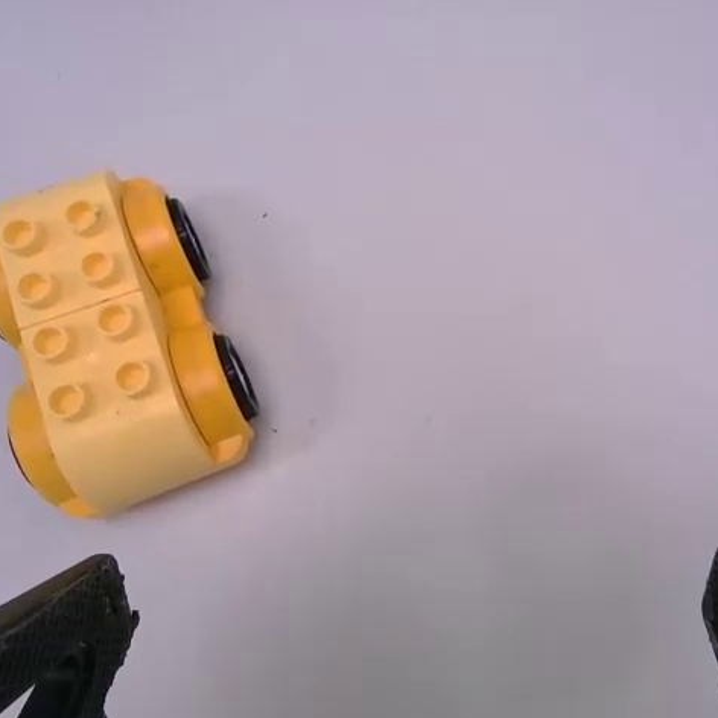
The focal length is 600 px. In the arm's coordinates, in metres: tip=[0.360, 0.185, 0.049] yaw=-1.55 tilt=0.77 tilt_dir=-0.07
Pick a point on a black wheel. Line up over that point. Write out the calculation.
Black wheel: at (233, 367)
Where the gripper would land: (393, 574)
Gap right in the picture ~ -0.045 m
Gap up in the picture ~ 0.054 m
Picture right, in the arm's axes = (cos(yaw), sin(yaw)) = (cos(-1.55), sin(-1.55)) = (0.021, -1.000)
Picture up, in the arm's axes = (-sin(yaw), cos(yaw)) = (1.000, 0.021)
Move = gap right * picture right + gap up * picture up = -0.045 * (0.021, -1.000) + 0.054 * (1.000, 0.021) = (0.053, 0.046) m
New position = tip + move = (0.360, 0.185) + (0.053, 0.046) = (0.413, 0.231) m
Length of the move = sqrt(0.053**2 + 0.046**2) = 0.070 m
Lined up to begin with (within 0.02 m)? 0.070 >= 0.02, so no
